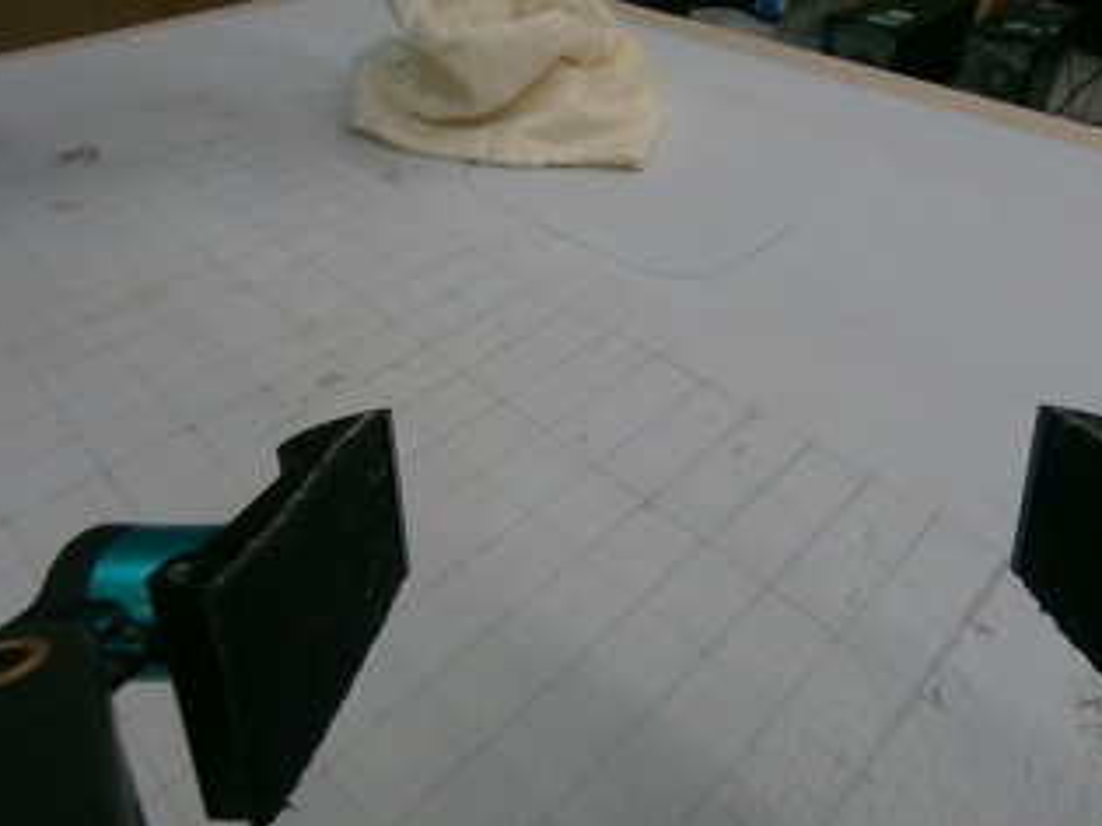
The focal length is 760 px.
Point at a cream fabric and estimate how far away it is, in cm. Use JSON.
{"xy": [512, 78], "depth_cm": 34.9}
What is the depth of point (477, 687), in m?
0.161
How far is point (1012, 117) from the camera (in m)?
0.394
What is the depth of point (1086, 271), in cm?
28.2
